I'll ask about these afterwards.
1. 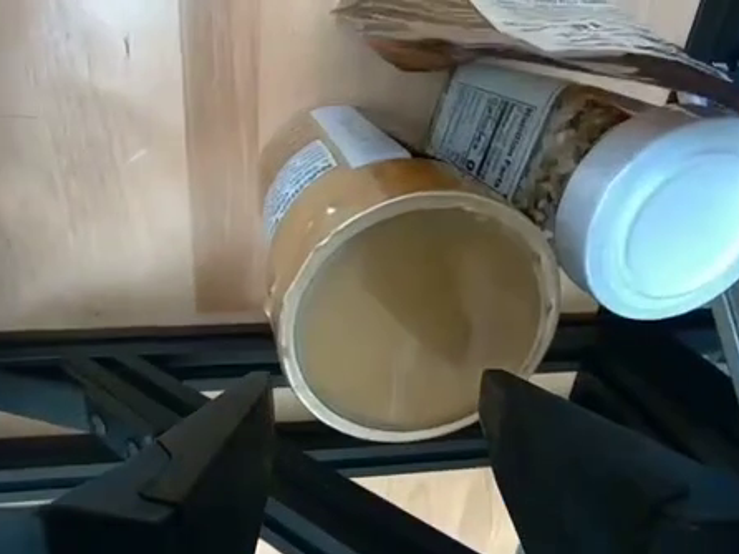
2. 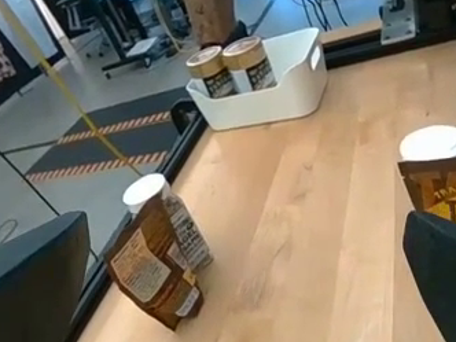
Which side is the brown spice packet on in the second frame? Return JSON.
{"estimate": "left"}

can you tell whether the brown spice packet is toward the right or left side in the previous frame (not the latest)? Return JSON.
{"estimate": "right"}

